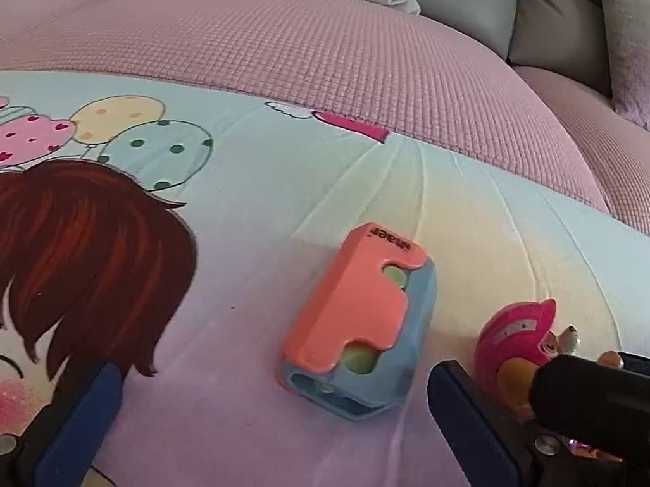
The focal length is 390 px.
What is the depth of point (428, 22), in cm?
52.4
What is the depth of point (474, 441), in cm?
7.9
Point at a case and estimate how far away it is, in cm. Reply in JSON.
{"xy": [359, 320], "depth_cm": 11.6}
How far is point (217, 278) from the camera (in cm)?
14.1
